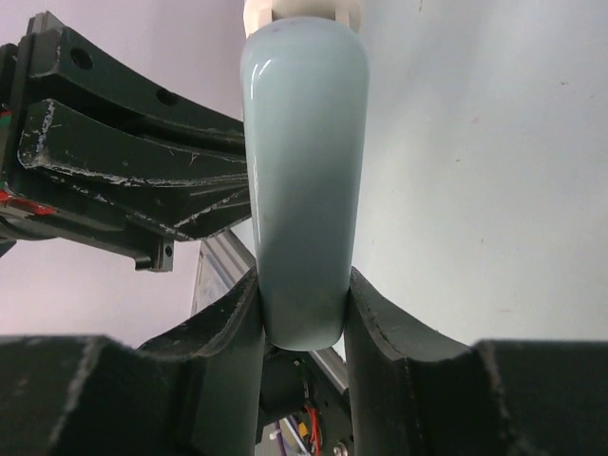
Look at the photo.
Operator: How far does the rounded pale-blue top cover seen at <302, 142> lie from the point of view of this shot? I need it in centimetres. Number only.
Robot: 9.1
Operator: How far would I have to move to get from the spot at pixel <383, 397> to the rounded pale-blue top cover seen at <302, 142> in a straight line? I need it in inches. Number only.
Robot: 2.3
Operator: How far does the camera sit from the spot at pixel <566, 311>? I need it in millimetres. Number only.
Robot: 205
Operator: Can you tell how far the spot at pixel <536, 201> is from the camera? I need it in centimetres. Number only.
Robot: 21.4
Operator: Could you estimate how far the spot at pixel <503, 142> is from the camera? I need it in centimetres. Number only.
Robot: 22.7
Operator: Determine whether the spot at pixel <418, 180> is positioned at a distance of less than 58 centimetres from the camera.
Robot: yes
